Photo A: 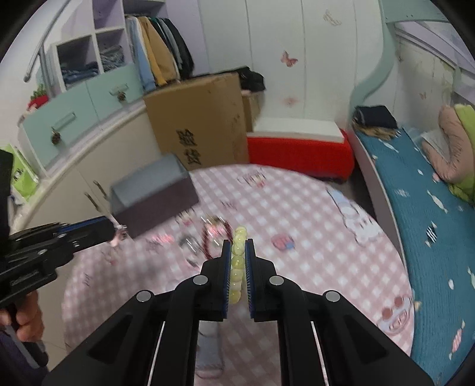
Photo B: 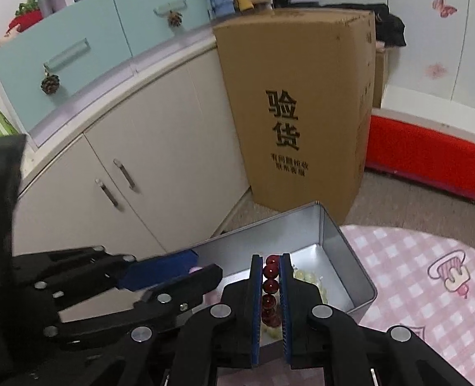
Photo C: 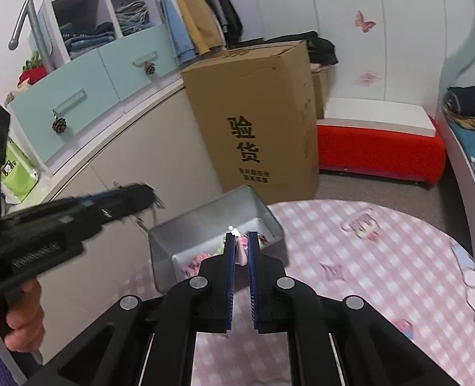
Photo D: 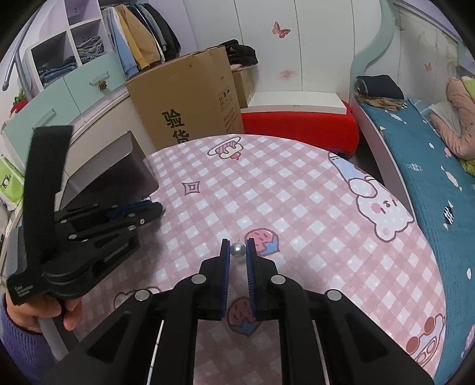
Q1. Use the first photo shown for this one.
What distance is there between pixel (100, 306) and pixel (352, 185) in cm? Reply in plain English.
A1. From pixel (100, 306) to pixel (352, 185) it is 155.3 cm.

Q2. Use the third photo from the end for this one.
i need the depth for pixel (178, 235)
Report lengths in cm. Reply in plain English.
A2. The distance from the camera to pixel (178, 235) is 90.1 cm.

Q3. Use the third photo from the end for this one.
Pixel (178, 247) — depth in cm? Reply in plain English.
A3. The depth of pixel (178, 247) is 92.5 cm.

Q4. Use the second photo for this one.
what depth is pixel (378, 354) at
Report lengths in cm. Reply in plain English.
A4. The depth of pixel (378, 354) is 5.6 cm.

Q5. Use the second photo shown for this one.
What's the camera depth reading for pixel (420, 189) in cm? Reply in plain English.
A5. The estimated depth of pixel (420, 189) from the camera is 103.6 cm.

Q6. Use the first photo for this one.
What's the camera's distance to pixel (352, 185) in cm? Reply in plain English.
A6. Seen from the camera, pixel (352, 185) lies at a depth of 124.1 cm.

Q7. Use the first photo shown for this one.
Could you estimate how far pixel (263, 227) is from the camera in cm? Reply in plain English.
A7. The distance from the camera to pixel (263, 227) is 26.7 cm.

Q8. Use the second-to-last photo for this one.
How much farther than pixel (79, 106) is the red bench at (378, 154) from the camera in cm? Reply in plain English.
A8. Compared with pixel (79, 106), the red bench at (378, 154) is farther from the lens by 43.2 cm.

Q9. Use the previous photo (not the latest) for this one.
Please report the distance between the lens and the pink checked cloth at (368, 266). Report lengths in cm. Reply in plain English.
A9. The pink checked cloth at (368, 266) appears at a camera distance of 22.2 cm.

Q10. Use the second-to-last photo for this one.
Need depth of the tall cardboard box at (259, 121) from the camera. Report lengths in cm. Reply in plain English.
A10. The tall cardboard box at (259, 121) appears at a camera distance of 80.4 cm.

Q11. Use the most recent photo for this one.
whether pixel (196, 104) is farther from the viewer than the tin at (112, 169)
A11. Yes.

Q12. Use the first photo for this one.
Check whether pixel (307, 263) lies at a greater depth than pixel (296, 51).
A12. No.

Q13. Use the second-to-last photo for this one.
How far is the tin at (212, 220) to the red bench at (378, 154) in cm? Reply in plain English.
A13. As the crow flies, the tin at (212, 220) to the red bench at (378, 154) is 108.7 cm.

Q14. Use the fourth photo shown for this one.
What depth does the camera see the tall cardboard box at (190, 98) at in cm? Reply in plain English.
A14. In camera coordinates, the tall cardboard box at (190, 98) has a depth of 68.1 cm.

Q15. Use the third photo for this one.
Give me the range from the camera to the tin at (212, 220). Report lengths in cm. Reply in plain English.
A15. The camera is separated from the tin at (212, 220) by 29.4 cm.

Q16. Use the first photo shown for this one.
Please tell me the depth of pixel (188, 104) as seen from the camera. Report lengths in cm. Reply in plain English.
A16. Pixel (188, 104) appears at a camera distance of 74.9 cm.

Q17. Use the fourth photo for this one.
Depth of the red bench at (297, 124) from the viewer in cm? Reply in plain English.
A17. The red bench at (297, 124) appears at a camera distance of 103.6 cm.

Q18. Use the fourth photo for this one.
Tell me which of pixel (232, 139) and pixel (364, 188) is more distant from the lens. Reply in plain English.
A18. When pixel (232, 139) and pixel (364, 188) are compared by camera distance, the farther is pixel (232, 139).

